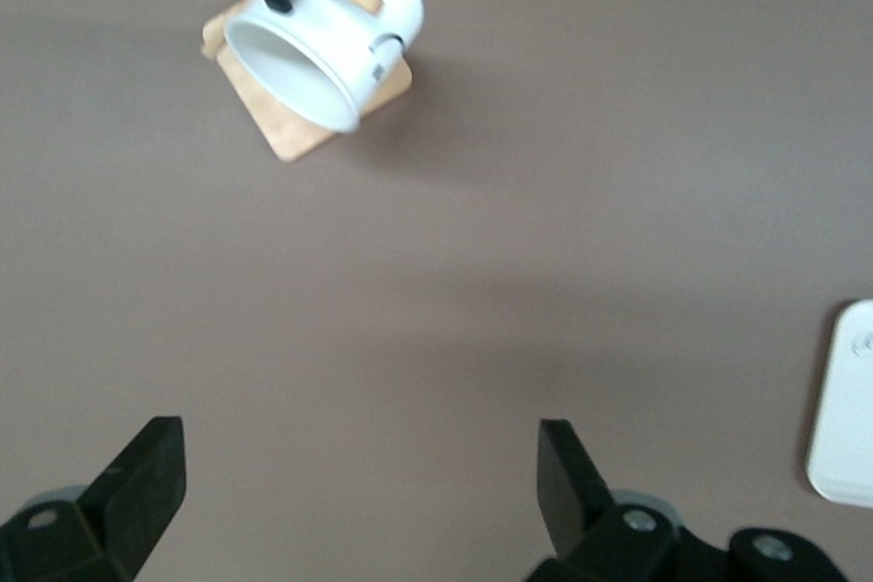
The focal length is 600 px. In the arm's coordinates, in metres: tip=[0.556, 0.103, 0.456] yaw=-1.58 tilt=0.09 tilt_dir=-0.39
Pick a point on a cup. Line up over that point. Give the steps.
Cup: at (321, 54)
Going straight down, the gripper lands at: (376, 283)
Offset right in the picture ~ -0.024 m
Offset up in the picture ~ 0.153 m
Picture right, in the arm's axes = (cos(yaw), sin(yaw)) = (cos(-1.58), sin(-1.58)) = (-0.009, -1.000)
Picture up, in the arm's axes = (-sin(yaw), cos(yaw)) = (1.000, -0.009)
Move = offset right * picture right + offset up * picture up = -0.024 * (-0.009, -1.000) + 0.153 * (1.000, -0.009) = (0.153, 0.023) m
Target = tip + move = (0.556, 0.103) + (0.153, 0.023) = (0.709, 0.126) m
Length of the move = sqrt(0.153**2 + 0.023**2) = 0.155 m
Already lined up (within 0.02 m)? 0.155 >= 0.02, so no
